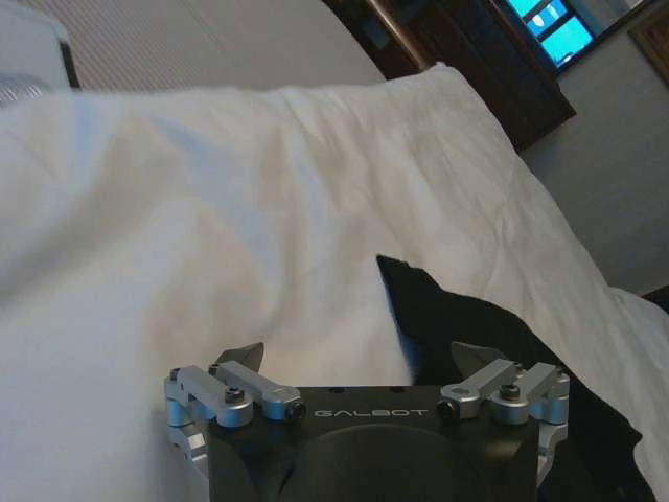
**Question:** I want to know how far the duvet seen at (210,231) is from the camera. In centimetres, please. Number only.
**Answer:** 22.5

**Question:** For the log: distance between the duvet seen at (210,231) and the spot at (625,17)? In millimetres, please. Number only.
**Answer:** 3407

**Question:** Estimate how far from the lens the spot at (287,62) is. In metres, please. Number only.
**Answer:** 0.879

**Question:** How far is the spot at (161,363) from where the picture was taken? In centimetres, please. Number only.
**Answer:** 17.2

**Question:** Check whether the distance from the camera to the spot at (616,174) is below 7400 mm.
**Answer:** yes

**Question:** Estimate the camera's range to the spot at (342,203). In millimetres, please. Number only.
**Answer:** 332

